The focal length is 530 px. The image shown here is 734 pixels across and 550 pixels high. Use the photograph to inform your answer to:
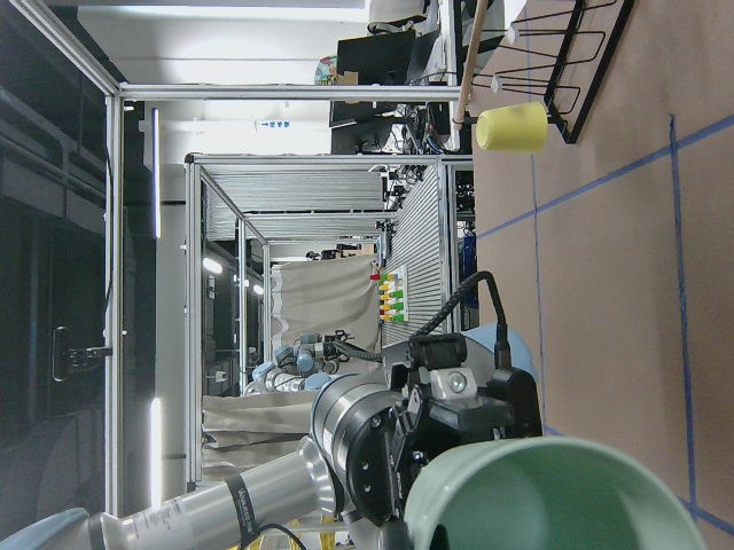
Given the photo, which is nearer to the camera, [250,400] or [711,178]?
[711,178]

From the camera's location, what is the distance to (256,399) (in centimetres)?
197.0

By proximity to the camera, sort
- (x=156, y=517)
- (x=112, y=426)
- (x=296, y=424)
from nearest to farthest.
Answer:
(x=156, y=517) → (x=112, y=426) → (x=296, y=424)

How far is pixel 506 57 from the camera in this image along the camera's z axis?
1.133m

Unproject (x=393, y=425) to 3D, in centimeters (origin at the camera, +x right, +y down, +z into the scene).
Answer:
(1.7, 10.0, 34.9)

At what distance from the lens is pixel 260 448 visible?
192.2 centimetres

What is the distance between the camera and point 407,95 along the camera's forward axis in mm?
1375

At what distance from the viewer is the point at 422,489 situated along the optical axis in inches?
7.83

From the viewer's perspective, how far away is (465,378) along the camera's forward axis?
11.93 inches

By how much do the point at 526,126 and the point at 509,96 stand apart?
0.403 m

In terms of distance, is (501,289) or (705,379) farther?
(501,289)

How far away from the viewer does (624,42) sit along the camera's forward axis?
27.11 inches

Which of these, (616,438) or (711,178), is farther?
(616,438)

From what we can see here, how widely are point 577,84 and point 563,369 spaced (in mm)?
461

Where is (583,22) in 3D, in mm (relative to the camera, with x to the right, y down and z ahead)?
(322, -377, 794)

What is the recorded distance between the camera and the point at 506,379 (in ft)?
1.150

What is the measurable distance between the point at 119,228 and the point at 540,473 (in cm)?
134.6

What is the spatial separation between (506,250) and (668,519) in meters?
1.010

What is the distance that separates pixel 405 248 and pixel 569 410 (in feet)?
6.476

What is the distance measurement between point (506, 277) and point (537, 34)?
495 millimetres

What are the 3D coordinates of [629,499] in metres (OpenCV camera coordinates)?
(0.096, 0.083, 0.195)

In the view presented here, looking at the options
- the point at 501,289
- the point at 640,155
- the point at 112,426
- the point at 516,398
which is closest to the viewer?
the point at 516,398

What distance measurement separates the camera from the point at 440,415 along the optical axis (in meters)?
0.293
